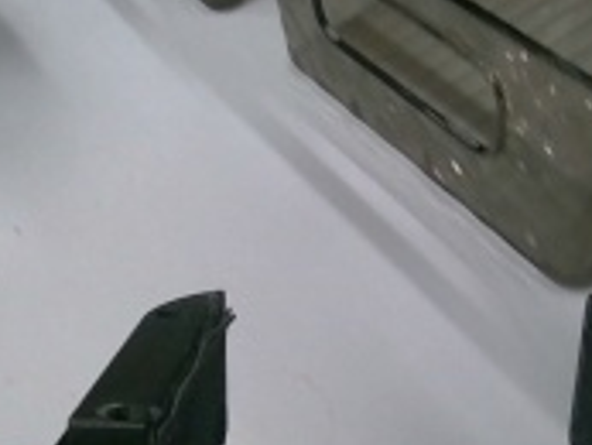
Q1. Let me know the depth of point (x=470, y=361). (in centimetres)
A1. about 20.4cm

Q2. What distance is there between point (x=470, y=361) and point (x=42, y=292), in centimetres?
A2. about 14.0cm

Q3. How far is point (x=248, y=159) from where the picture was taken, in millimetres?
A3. about 267mm

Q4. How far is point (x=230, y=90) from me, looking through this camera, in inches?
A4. about 11.4in

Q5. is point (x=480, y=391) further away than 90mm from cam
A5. yes

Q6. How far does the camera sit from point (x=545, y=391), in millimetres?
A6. about 194mm

